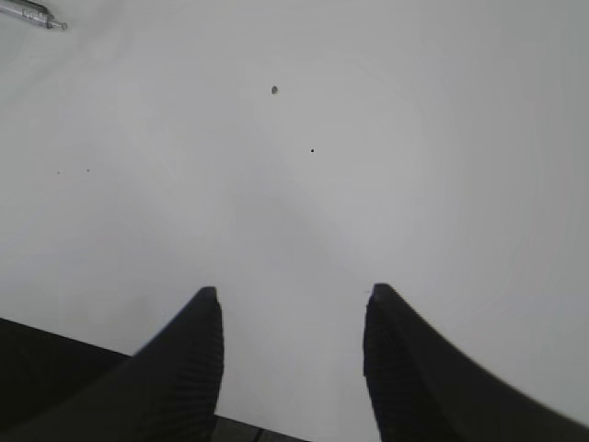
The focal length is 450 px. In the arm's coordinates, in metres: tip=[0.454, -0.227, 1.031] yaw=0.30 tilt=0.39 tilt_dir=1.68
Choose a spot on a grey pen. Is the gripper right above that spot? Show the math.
Grey pen: at (41, 20)
Going straight down, the gripper lands at: (263, 222)
Gap right in the picture ≈ -0.167 m
Gap up in the picture ≈ 0.157 m
Picture right, in the arm's axes = (cos(yaw), sin(yaw)) = (cos(0.30), sin(0.30)) = (0.955, 0.296)
Picture up, in the arm's axes = (-sin(yaw), cos(yaw)) = (-0.296, 0.955)
Move = gap right × picture right + gap up × picture up = -0.167 × (0.955, 0.296) + 0.157 × (-0.296, 0.955) = (-0.206, 0.101) m
Goal = tip + move = (0.454, -0.227) + (-0.206, 0.101) = (0.248, -0.126) m
Distance to move = √((-0.206)² + 0.101²) = 0.229 m
Lined up (within 0.02 m)? 0.229 ≥ 0.02, so no
